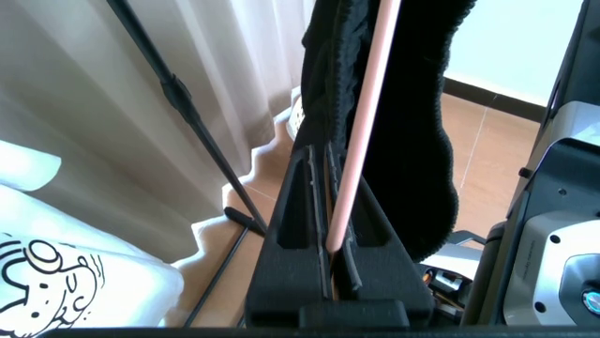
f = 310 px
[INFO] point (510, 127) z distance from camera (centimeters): 134.2
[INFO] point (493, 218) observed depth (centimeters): 118.3
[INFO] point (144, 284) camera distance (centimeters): 65.4
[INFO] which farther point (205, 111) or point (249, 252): point (249, 252)
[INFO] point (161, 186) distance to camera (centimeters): 88.1
